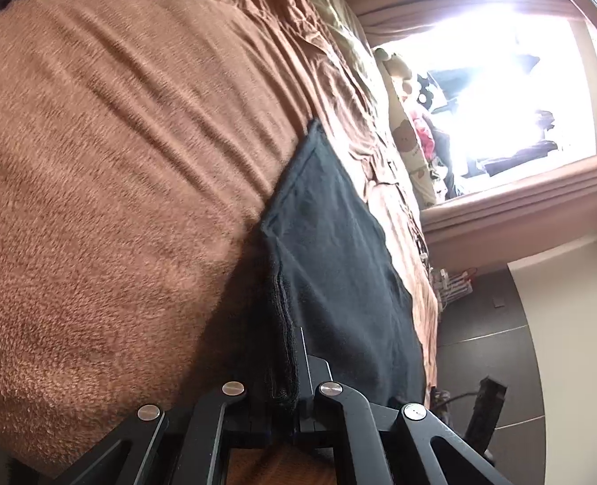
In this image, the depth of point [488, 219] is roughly 163.1 centimeters.
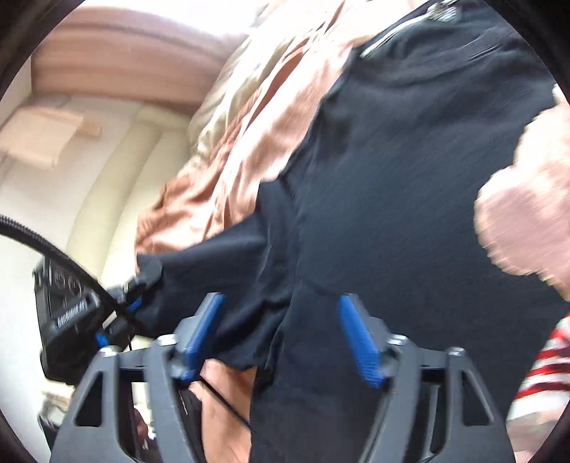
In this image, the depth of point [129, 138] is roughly 104.4 centimeters.
